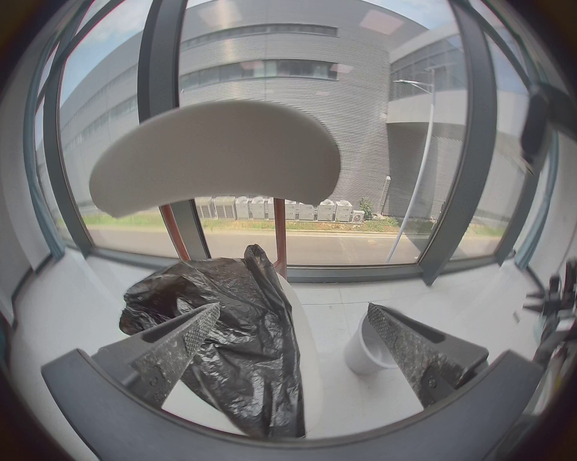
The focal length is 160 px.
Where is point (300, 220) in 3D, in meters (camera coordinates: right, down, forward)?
(0.059, -0.047, 0.733)

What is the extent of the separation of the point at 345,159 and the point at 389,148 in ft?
0.667

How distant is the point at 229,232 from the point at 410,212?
0.964 meters

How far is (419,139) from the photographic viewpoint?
496mm

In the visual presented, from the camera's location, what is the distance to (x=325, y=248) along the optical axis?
2.719 ft

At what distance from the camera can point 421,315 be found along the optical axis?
0.631m

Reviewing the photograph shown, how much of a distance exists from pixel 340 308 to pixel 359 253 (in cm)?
32.3

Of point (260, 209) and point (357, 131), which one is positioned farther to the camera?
point (260, 209)

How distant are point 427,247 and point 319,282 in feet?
2.294

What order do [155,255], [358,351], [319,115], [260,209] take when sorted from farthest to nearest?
[155,255] → [260,209] → [319,115] → [358,351]

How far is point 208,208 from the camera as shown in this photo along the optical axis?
70.8 centimetres

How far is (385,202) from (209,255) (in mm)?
1011

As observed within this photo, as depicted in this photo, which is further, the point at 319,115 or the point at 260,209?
the point at 260,209

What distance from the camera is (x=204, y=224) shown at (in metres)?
0.764

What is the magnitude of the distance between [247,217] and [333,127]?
53.5 centimetres

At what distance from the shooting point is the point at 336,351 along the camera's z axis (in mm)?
548

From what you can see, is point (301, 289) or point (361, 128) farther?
point (301, 289)

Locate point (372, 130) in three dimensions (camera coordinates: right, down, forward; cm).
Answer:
(34.0, -40.0, 50.9)

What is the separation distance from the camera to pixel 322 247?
0.824 m

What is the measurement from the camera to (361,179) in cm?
61.3

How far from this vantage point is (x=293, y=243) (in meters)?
0.814

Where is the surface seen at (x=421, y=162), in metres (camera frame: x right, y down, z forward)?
(0.618, -0.315, 0.544)

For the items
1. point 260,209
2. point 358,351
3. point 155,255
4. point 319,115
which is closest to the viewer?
point 358,351
